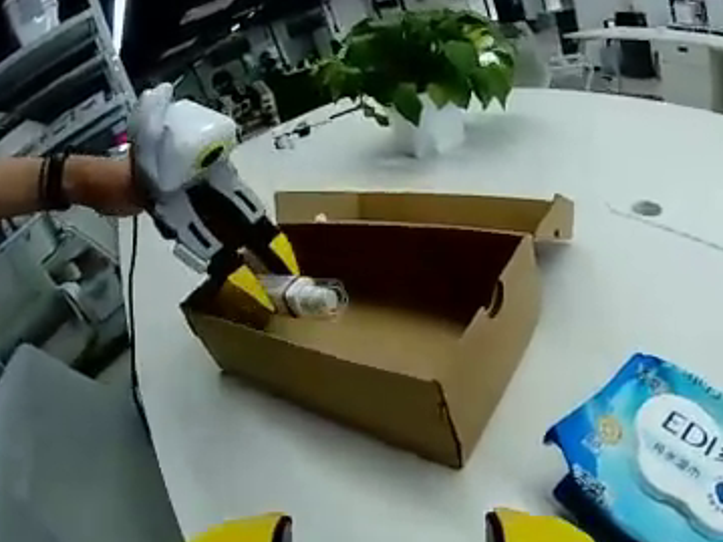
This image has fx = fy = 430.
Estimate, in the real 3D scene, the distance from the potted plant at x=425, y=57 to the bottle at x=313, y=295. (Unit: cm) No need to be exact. That's roughly 52 cm.
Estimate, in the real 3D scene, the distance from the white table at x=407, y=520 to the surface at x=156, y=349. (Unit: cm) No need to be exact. That's roughly 43 cm.
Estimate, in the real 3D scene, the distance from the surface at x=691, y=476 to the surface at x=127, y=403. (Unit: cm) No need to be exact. That's roughly 52 cm.
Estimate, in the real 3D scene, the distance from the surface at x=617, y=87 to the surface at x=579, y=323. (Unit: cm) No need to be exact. That's roughly 416 cm.
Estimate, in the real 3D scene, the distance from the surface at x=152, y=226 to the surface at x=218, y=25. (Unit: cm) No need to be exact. That's roughly 541 cm.
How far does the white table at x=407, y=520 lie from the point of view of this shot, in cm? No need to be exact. The white table at x=407, y=520 sits about 23 cm away.
